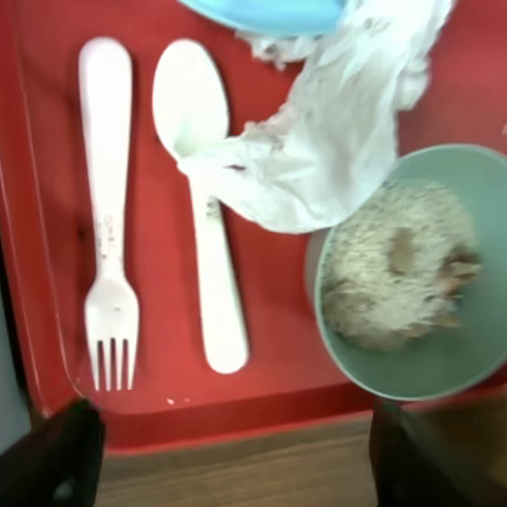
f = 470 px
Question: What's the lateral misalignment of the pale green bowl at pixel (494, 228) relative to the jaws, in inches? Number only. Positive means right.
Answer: 5.1

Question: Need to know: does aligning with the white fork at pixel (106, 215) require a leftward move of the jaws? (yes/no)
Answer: Yes

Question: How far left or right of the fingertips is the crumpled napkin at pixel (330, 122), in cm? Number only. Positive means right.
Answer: 3.5

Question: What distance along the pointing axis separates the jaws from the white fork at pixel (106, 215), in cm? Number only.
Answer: 12.9

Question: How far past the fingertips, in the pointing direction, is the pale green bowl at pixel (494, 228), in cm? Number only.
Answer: 14.5

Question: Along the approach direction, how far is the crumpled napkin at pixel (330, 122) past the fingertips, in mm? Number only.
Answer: 104

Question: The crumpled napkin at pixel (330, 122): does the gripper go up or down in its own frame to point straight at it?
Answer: up

